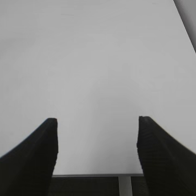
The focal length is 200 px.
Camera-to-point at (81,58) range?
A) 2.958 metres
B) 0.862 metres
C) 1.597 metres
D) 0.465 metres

D

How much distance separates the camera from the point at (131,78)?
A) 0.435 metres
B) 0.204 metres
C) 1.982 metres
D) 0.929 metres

A

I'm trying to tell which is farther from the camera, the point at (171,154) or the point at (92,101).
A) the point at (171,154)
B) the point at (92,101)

B

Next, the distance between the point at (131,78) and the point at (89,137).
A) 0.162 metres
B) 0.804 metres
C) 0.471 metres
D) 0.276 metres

A

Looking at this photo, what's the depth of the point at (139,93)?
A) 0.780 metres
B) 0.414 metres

B

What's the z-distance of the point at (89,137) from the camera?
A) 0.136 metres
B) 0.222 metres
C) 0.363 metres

C

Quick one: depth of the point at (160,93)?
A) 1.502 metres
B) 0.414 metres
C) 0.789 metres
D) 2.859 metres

B

